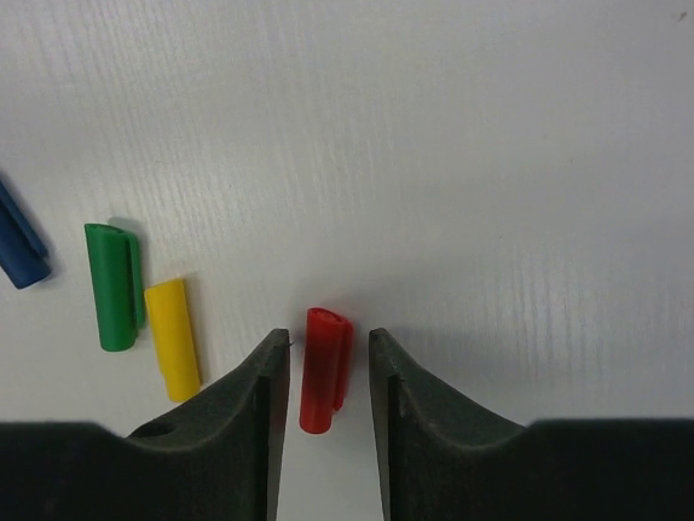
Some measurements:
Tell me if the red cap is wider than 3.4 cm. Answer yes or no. no
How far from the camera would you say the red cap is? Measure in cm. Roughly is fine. Around 15 cm.
